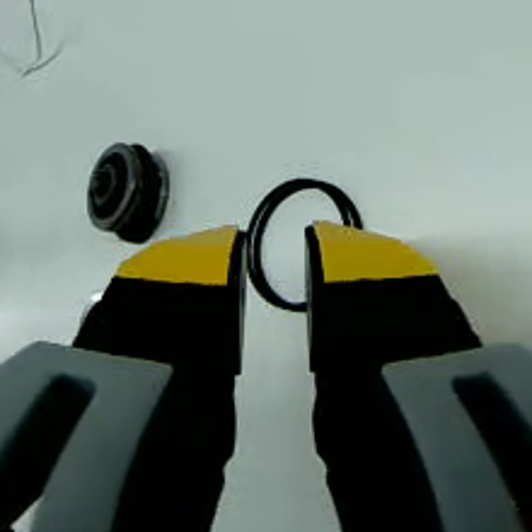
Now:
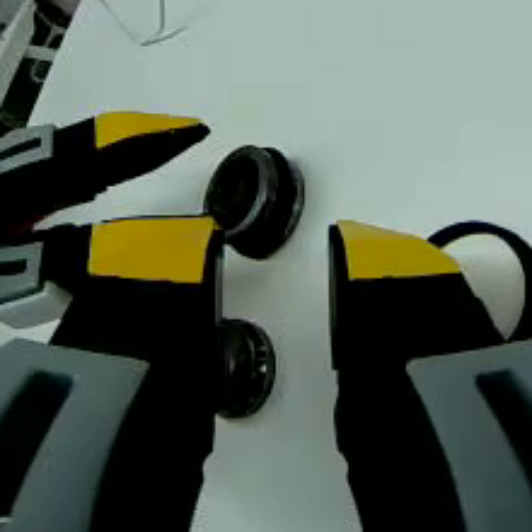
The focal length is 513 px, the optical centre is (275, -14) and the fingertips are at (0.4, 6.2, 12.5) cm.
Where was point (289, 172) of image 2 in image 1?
[152, 162]
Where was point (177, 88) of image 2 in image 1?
[64, 113]
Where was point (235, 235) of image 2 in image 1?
[115, 223]
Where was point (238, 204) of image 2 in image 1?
[112, 194]
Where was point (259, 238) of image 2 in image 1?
[137, 224]
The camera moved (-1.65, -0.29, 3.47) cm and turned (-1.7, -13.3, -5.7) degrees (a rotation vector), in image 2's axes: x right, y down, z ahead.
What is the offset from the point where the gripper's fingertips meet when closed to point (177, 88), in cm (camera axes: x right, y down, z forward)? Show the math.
Same point in image 1: (64, 113)
Lens distortion: too large to triangulate
Depth by eye ≈ 33.4 cm
Right of the camera ≈ -6.5 cm
Down from the camera ≈ 6.8 cm
Offset = (right, down, depth) − fingertips = (-6.5, 6.8, 33.4) − (0.4, 6.2, 12.5) = (-6.9, 0.6, 20.9) cm
Between the fingers? no
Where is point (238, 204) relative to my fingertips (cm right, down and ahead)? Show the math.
Same point in image 1: (112, 194)
Lens distortion: too large to triangulate
Depth by eye ≈ 17.9 cm
Right of the camera ≈ -1.4 cm
Down from the camera ≈ 8.1 cm
Offset = (right, down, depth) − fingertips = (-1.4, 8.1, 17.9) − (0.4, 6.2, 12.5) = (-1.8, 1.9, 5.4) cm
Between the fingers? no
